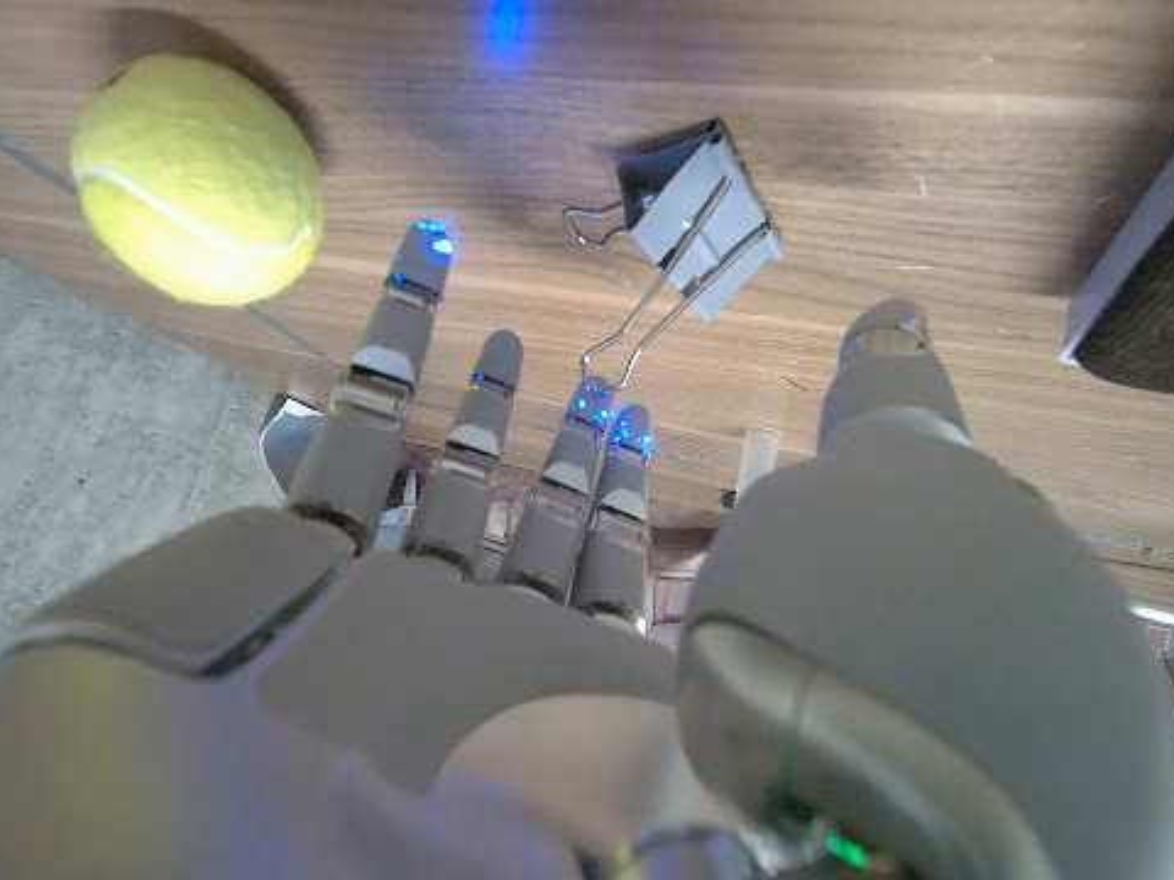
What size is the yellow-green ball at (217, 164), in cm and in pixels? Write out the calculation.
True span ≈ 6.3 cm
Opposite edges: (120, 262), (277, 104)
Span in pixels = √((277 - 120)² + (262 - 104)²) = 223 px
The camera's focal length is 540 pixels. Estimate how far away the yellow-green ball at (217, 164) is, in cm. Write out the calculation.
Depth = focal length · true span / span in pixels = 540 · 6.3 / 223 = 15.3 cm
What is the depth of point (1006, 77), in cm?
11.4
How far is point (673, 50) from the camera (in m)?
0.127
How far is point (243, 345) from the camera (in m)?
0.514
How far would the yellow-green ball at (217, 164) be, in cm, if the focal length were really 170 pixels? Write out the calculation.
Depth = focal length · true span / span in pixels = 170 · 6.3 / 223 = 4.8 cm
